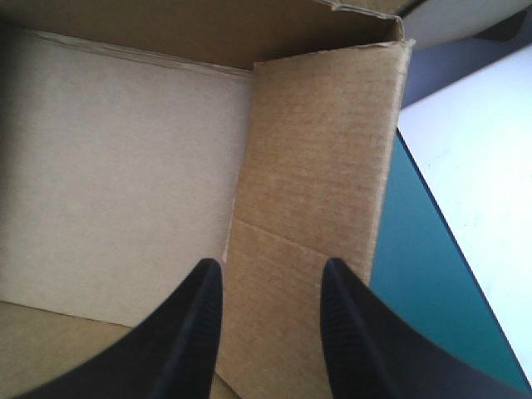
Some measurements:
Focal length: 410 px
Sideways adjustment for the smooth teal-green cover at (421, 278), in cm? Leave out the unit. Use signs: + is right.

10.1

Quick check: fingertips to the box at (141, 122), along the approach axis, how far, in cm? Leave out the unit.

15.4

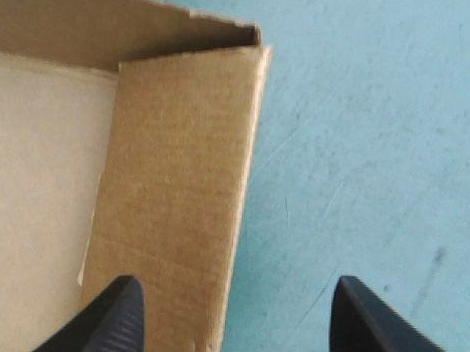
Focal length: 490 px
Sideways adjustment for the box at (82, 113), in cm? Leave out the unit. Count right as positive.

-8.4

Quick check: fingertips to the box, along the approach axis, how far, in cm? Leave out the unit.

17.1

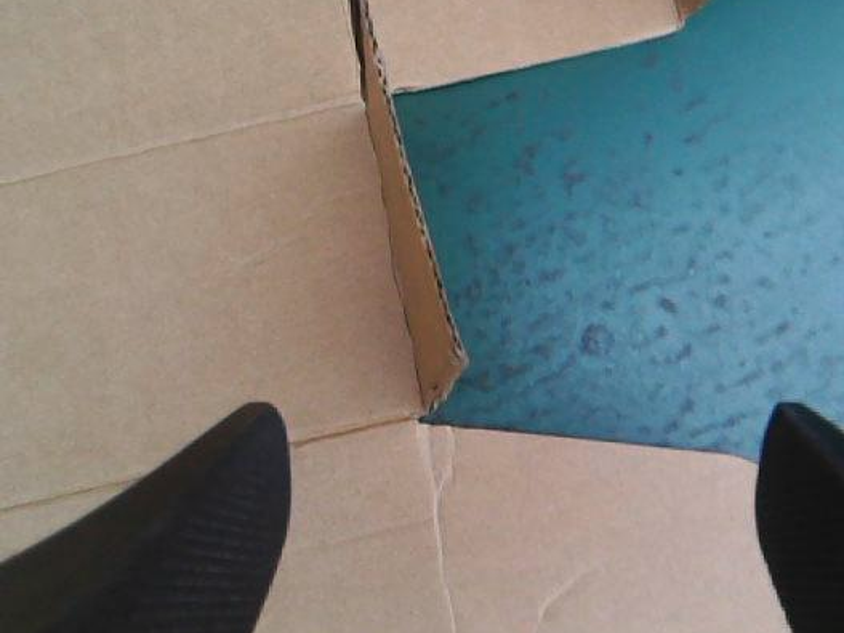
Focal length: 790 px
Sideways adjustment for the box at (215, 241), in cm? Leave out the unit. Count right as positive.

-9.3

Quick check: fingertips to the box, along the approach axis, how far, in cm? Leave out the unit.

12.6

